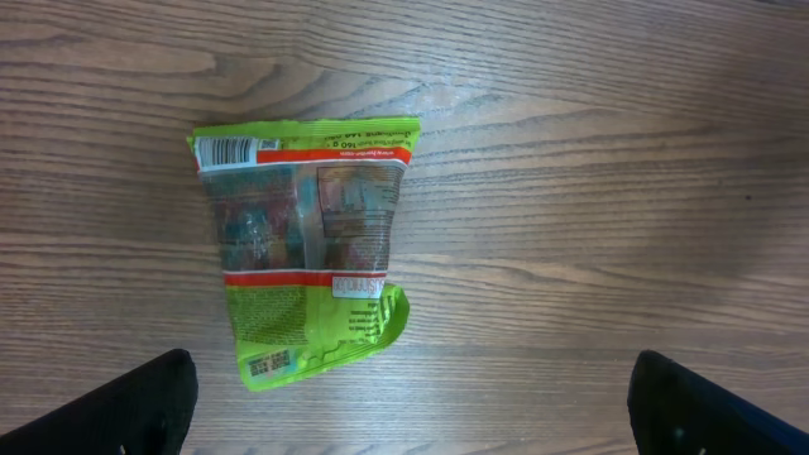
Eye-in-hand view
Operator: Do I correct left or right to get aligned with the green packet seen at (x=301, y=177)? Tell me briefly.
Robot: My answer: left.
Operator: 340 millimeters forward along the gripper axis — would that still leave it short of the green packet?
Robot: No.
